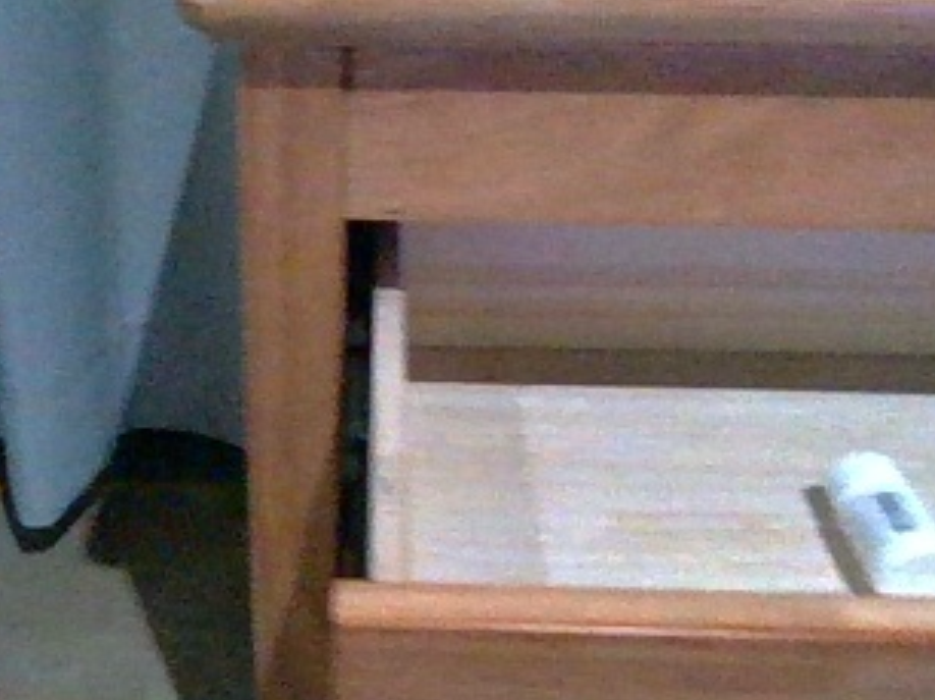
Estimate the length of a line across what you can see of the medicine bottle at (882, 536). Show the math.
True size ≈ 2.9 cm
Edge pixels: (852, 556), (927, 508)
Apparent size = √((927 - 852)² + (556 - 508)²) = 89 px
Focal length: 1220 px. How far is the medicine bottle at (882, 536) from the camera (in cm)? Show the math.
Distance = focal length · true size / apparent size = 1220 · 2.9 / 89 = 39.8 cm
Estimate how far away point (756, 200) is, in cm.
39.0
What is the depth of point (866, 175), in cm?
38.4
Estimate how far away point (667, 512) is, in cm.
45.4
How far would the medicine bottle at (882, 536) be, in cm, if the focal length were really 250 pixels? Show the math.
Distance = focal length · true size / apparent size = 250 · 2.9 / 89 = 8.1 cm
